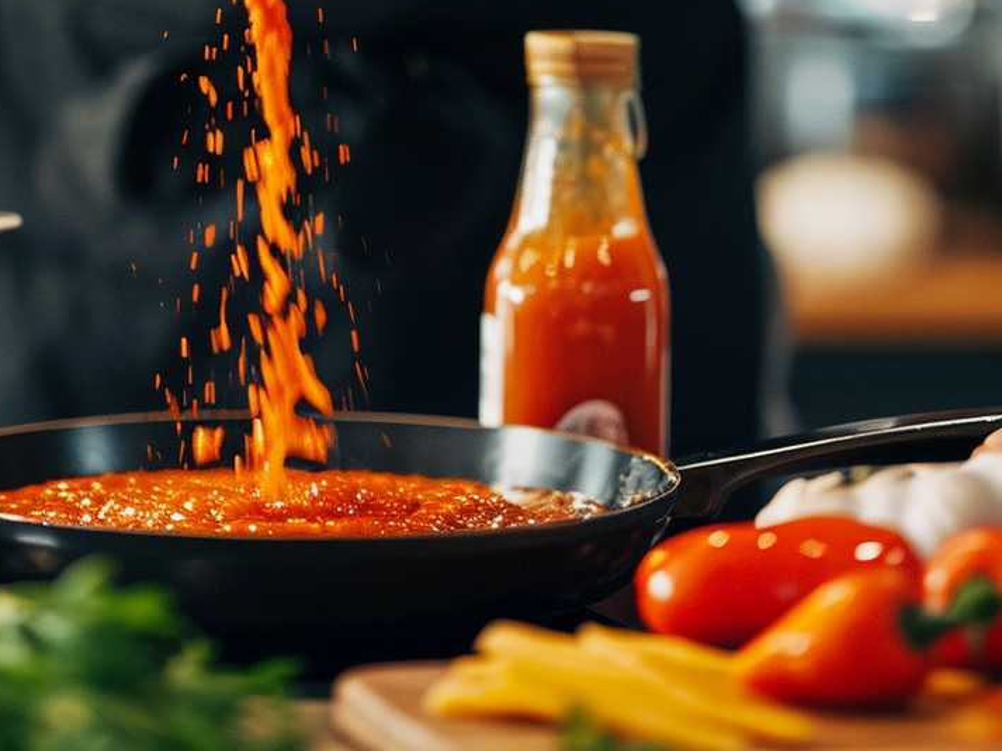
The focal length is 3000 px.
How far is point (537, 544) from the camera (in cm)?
89.3
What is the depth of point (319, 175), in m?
1.452
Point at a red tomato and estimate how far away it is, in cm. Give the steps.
Location: (753, 571)
Opposite edges: (638, 599), (900, 536)
Size in pixels = √((900 − 638)² + (599 − 536)²) = 269 px
Actual size ≈ 8.2 cm
Depth = focal length × actual size / size in pixels = 3000 × 8.2 / 269 = 91.4 cm
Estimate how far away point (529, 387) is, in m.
1.111
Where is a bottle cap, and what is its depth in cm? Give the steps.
Location: (581, 55)
Opposite edges: (524, 52), (637, 56)
Size in pixels = √((637 − 524)² + (56 − 52)²) = 113 px
Actual size ≈ 4.2 cm
Depth = focal length × actual size / size in pixels = 3000 × 4.2 / 113 = 111.5 cm
